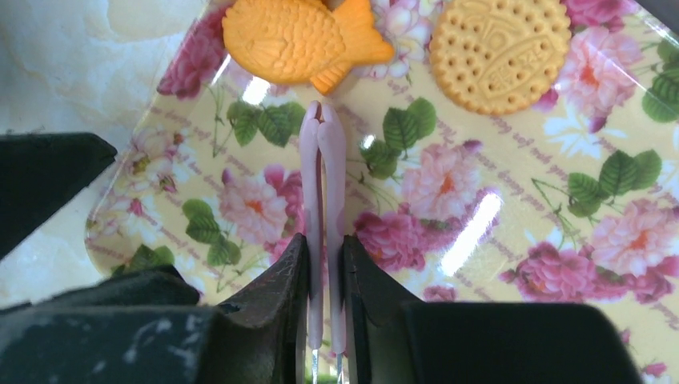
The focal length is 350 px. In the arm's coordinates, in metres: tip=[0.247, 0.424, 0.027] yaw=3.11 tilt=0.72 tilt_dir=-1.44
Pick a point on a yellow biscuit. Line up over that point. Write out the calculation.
Yellow biscuit: at (500, 39)
Where the gripper would land: (330, 242)
Offset right in the picture ≈ 0.062 m
Offset up in the picture ≈ 0.080 m
Picture right, in the arm's axes = (cos(yaw), sin(yaw)) = (cos(3.11), sin(3.11)) = (-1.000, 0.032)
Picture up, in the arm's axes = (-sin(yaw), cos(yaw)) = (-0.032, -1.000)
Move = offset right × picture right + offset up × picture up = 0.062 × (-1.000, 0.032) + 0.080 × (-0.032, -1.000) = (-0.065, -0.078) m
New position = tip + move = (0.247, 0.424) + (-0.065, -0.078) = (0.182, 0.346) m
Length of the move = √((-0.065)² + (-0.078)²) = 0.102 m
Lined up before the move (within 0.02 m)? 0.102 ≥ 0.02, so no
